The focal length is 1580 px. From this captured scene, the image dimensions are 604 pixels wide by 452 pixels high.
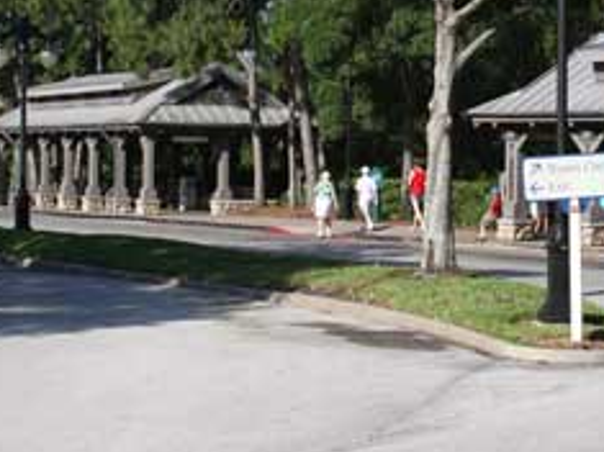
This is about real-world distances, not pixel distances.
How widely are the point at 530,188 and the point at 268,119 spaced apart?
140 ft

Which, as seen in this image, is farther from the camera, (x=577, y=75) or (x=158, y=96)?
(x=158, y=96)

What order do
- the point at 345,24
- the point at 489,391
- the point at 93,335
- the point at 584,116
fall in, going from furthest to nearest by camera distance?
the point at 345,24 → the point at 584,116 → the point at 93,335 → the point at 489,391

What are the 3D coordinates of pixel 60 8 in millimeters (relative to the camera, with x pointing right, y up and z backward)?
(-10614, 9613, -70919)

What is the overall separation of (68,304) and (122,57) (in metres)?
40.1

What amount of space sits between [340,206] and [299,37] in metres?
6.07

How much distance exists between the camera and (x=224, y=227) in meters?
46.9

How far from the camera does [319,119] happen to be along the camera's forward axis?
54521 millimetres

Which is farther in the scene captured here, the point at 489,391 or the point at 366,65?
the point at 366,65

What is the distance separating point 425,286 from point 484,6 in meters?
6.87

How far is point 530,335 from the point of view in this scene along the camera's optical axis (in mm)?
16045

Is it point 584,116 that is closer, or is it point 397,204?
point 584,116

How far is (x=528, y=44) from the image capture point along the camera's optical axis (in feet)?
162

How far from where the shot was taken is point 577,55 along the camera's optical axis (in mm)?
39874

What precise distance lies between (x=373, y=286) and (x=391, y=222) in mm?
27679

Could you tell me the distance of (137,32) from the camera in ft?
193

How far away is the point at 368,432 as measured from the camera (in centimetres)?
1141

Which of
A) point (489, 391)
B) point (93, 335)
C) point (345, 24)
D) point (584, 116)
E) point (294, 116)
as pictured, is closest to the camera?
point (489, 391)

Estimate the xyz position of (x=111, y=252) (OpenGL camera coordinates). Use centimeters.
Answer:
(-339, -47, -2904)

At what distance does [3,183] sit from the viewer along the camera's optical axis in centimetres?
6664

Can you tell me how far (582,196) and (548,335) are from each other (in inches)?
57.3

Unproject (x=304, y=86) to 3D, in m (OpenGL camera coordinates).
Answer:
(0.08, 4.80, -54.36)

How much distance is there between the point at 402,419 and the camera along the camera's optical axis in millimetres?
11948
